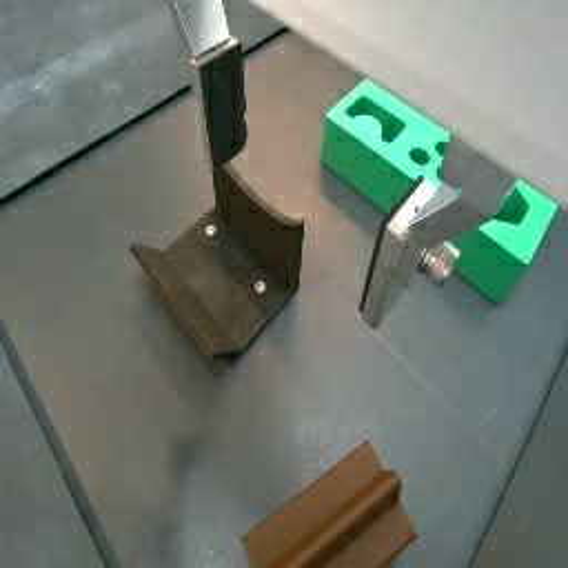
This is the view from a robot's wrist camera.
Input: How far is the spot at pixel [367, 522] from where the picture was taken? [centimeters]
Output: 21.6 centimeters
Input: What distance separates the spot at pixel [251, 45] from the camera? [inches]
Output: 21.1 inches
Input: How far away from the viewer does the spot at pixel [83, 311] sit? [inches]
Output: 12.9 inches
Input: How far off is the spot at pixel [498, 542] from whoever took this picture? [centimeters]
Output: 23.6 centimeters
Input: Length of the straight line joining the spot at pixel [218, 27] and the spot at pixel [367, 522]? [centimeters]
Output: 22.2 centimeters
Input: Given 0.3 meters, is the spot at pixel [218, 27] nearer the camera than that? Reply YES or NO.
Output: YES
